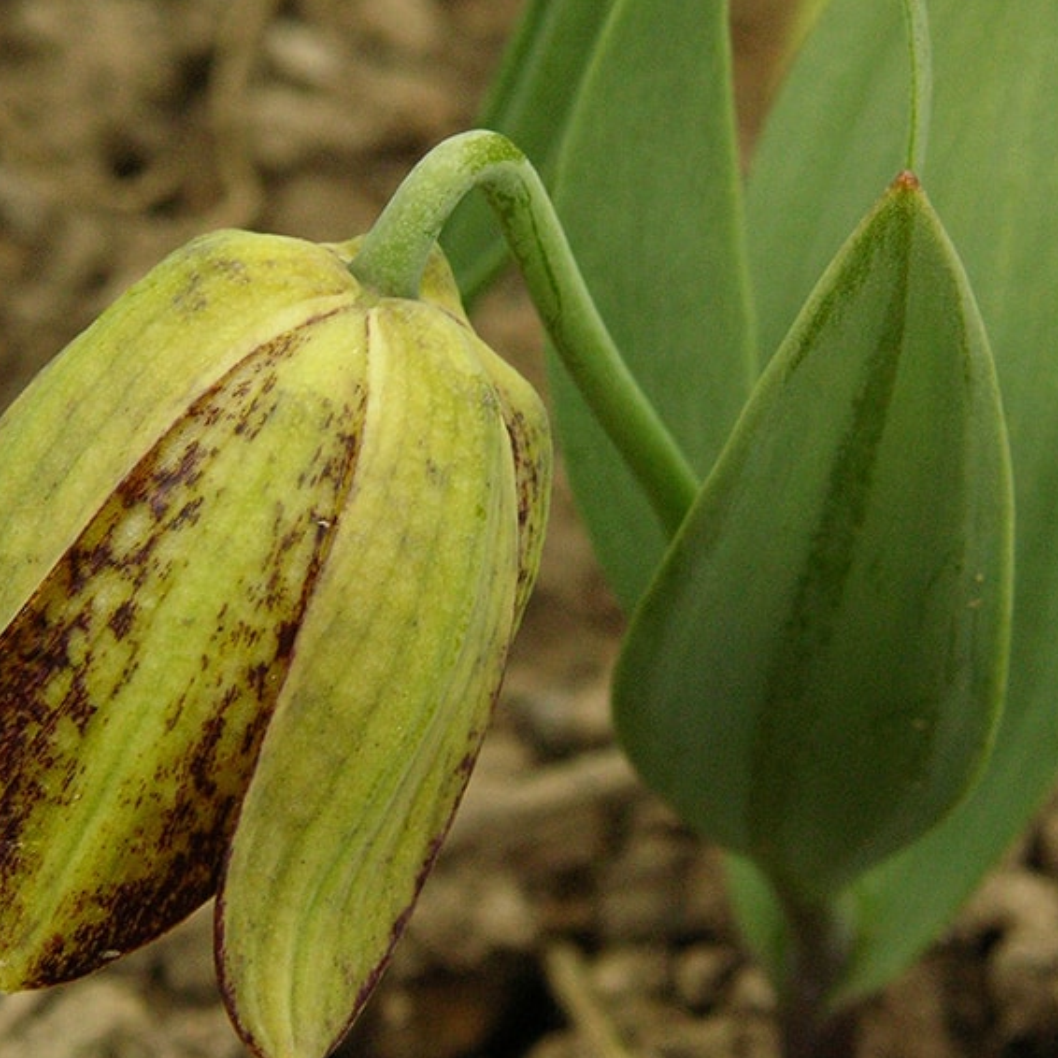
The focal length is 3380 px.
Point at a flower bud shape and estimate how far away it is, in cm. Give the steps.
Pixel: (210, 629)
Edges: (0, 987), (434, 262)
Size in the image = √((434 - 0)² + (987 - 262)²) = 845 px
Actual size ≈ 2.8 cm
Depth = focal length × actual size / size in the image = 3380 × 2.8 / 845 = 11.2 cm
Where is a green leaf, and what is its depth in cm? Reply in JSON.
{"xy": [1027, 275], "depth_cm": 13.3}
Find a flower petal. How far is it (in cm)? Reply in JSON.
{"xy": [374, 694], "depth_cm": 11.2}
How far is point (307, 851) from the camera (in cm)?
11.3
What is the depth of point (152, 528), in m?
0.11
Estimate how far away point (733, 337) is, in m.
0.13
